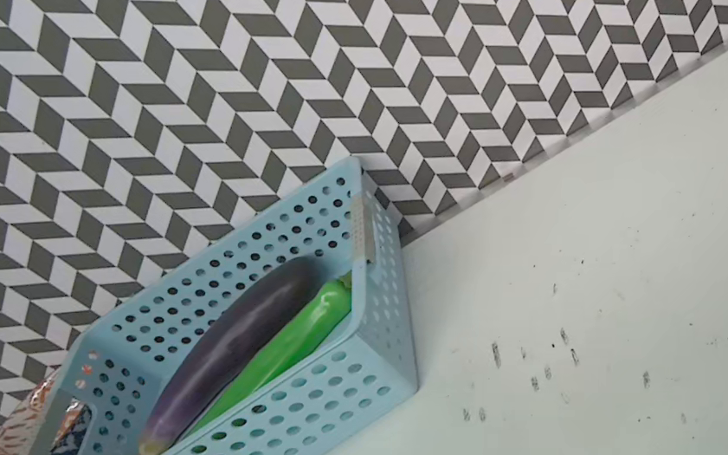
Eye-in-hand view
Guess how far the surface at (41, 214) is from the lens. 58.9 centimeters
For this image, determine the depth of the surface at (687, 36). 47.1 centimeters
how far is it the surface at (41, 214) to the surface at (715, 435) 55.0 centimeters
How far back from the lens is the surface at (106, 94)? 52.0 centimeters
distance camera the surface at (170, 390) 52.8 centimeters
